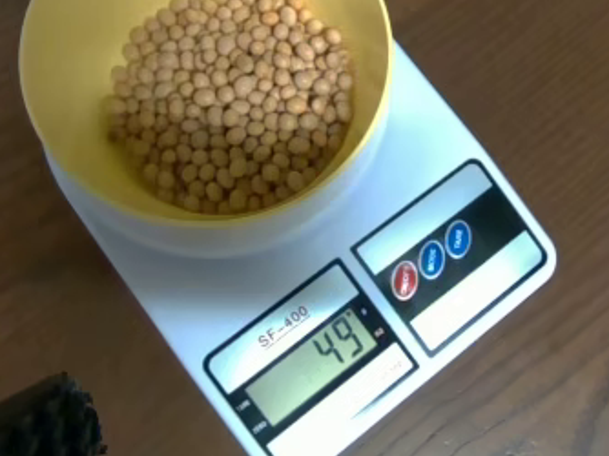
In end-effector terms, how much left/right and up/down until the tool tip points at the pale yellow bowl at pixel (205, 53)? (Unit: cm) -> 6.0cm to the left; 2.6cm up
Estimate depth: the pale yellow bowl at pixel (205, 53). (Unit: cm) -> 22.7cm
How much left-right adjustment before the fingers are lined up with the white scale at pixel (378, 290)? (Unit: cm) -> 0.7cm to the right
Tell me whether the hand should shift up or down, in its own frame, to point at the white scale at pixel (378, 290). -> down
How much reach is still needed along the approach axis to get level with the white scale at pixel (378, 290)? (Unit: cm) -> 13.2cm
